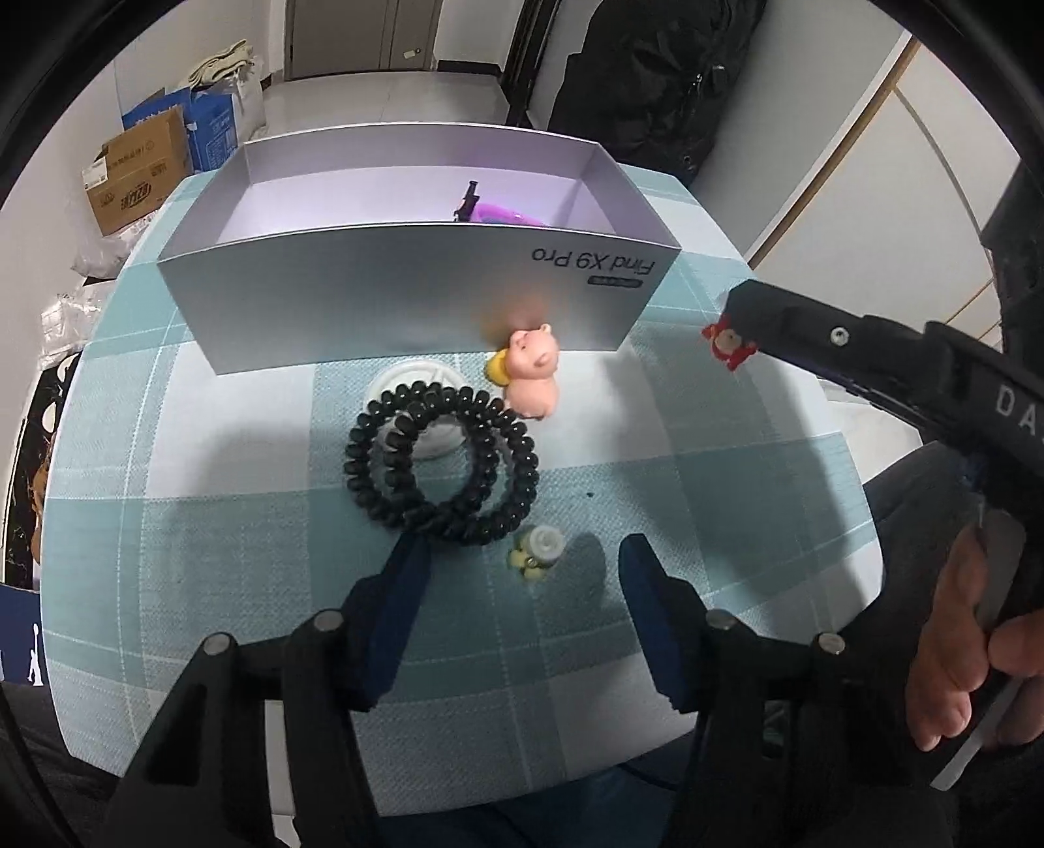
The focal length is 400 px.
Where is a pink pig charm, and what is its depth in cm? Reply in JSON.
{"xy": [530, 363], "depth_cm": 14.2}
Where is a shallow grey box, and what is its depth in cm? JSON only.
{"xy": [324, 245], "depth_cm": 9.8}
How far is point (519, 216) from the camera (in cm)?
18.8
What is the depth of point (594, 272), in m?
0.13
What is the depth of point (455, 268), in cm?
11.9
